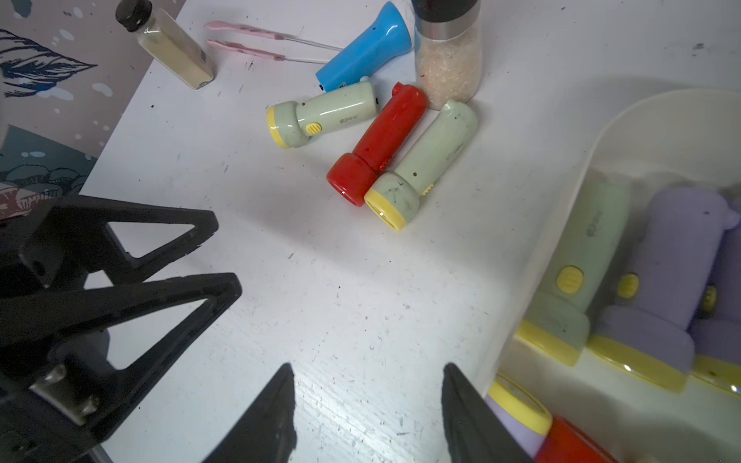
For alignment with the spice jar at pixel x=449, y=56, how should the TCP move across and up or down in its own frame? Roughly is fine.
0.07 m to the right, then 0.11 m up

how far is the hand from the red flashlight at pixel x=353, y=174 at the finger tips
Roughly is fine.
0.18 m

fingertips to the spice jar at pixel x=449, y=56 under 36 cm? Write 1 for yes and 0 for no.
1

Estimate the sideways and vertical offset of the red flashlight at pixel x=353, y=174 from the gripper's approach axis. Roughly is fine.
0.02 m to the left, then 0.02 m up

